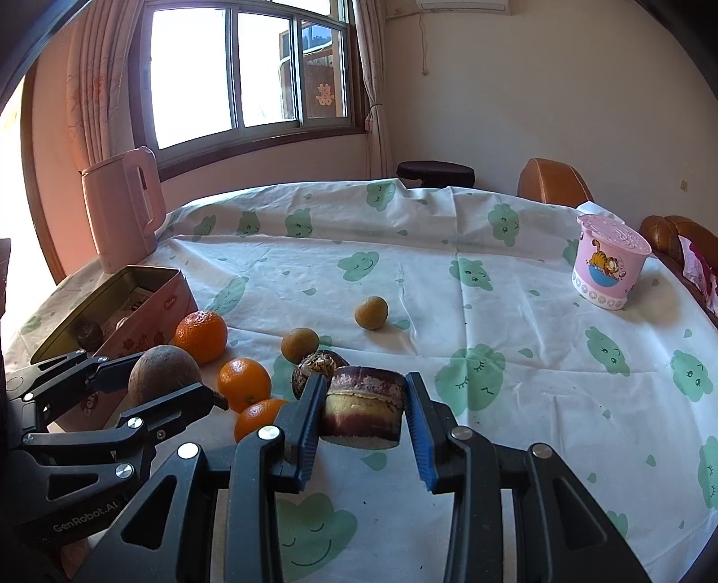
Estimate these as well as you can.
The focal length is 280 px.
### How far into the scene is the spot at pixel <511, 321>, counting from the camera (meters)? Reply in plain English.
Looking through the camera, the spot at pixel <511, 321> is about 0.22 m away.

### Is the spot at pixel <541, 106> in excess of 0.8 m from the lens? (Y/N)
Y

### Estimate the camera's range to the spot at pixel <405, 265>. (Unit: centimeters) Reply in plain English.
The range from the camera to the spot at pixel <405, 265> is 30 cm.

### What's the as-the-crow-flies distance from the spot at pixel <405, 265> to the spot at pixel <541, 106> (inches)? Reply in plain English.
The vector from the spot at pixel <405, 265> to the spot at pixel <541, 106> has a length of 92 in.

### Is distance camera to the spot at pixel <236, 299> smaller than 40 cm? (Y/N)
Y

